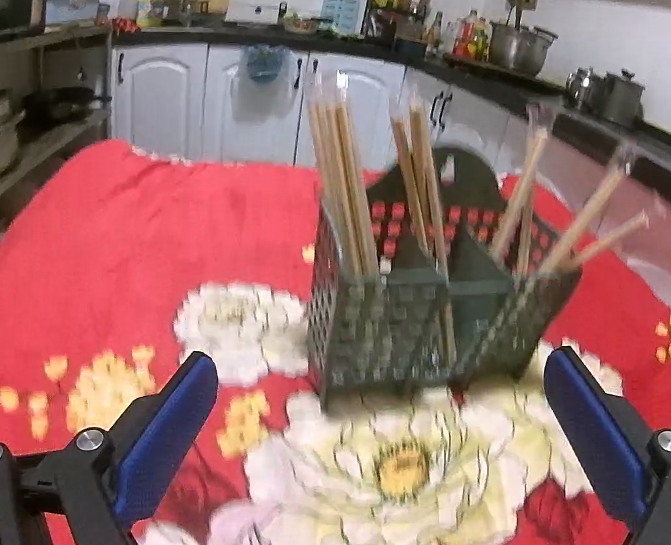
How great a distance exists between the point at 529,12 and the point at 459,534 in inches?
81.04

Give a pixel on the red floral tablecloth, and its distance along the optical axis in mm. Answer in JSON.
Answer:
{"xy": [115, 250], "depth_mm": 357}

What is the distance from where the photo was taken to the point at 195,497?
0.191 meters

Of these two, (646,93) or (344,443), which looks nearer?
(344,443)

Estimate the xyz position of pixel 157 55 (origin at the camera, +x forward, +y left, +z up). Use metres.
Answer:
(1.347, 0.746, 0.856)

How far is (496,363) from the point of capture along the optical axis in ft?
0.955

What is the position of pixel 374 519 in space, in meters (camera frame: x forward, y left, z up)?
(0.195, -0.018, -0.139)

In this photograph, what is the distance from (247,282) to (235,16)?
198.7 centimetres

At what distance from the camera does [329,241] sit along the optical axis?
232 millimetres

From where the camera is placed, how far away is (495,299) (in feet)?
0.799

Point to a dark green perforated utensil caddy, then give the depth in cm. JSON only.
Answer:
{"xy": [415, 329], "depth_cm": 24.5}

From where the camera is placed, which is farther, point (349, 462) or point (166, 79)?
point (166, 79)

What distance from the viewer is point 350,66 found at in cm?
149.4

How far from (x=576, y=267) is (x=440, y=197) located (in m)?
0.109

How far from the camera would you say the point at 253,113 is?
5.119 feet

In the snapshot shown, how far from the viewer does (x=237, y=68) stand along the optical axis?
4.714 feet

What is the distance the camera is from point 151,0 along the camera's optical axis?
5.005 ft

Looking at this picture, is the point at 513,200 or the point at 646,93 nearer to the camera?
the point at 513,200

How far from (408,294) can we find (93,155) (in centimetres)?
51.0
